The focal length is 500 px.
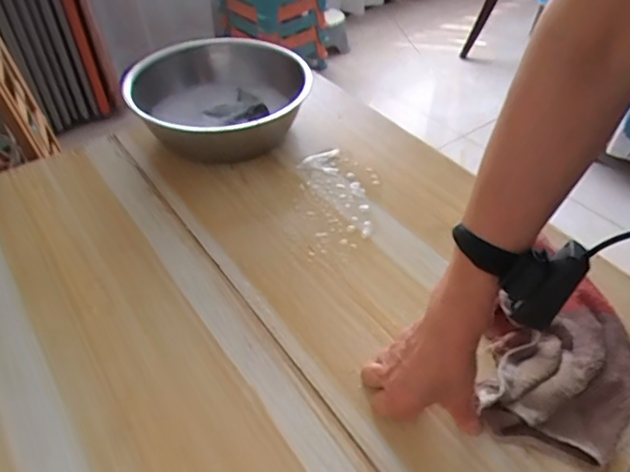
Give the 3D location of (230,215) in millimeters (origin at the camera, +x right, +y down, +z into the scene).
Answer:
(-116, -28, 690)

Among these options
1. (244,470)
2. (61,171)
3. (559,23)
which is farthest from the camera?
(61,171)

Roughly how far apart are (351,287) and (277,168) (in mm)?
255

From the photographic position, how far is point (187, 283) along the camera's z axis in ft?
1.97

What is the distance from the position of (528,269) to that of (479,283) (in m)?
0.04

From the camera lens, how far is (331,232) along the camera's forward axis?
66.2cm

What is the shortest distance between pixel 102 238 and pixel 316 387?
35.5cm

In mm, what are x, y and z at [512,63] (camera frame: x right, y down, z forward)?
(943, -824, 2401)

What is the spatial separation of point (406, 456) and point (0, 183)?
67.9 cm

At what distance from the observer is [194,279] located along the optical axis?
602 mm

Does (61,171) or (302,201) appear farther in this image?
(61,171)

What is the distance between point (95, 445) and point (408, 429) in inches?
11.46

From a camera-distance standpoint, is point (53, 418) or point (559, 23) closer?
point (559, 23)

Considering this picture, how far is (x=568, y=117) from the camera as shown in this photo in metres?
0.32

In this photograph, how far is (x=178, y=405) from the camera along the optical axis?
497 millimetres

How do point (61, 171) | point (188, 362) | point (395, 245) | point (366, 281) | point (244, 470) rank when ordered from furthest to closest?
point (61, 171), point (395, 245), point (366, 281), point (188, 362), point (244, 470)

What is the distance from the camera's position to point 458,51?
2.33m

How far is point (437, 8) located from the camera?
243.0 centimetres

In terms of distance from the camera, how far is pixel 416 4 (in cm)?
246.1

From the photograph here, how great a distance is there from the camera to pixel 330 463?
1.492 ft

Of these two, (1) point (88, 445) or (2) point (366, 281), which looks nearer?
(1) point (88, 445)

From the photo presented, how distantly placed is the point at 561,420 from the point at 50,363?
500 millimetres

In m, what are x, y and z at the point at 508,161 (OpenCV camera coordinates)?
(0.133, -0.051, 0.345)
